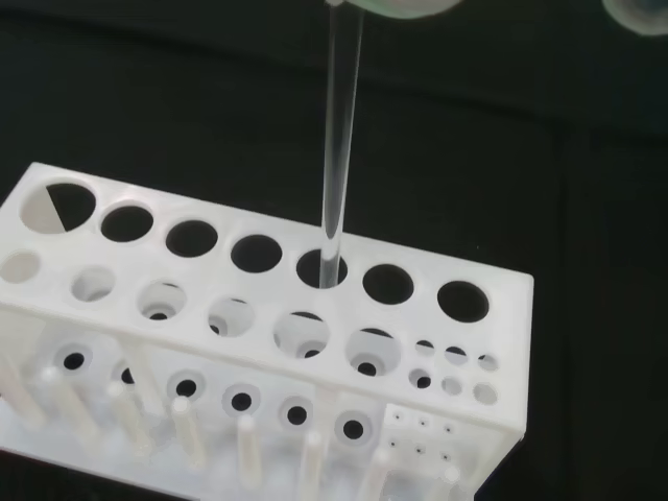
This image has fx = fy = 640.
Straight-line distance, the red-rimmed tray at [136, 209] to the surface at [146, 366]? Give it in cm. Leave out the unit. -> Can't see any red-rimmed tray.
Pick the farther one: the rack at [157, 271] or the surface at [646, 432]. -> surface at [646, 432]
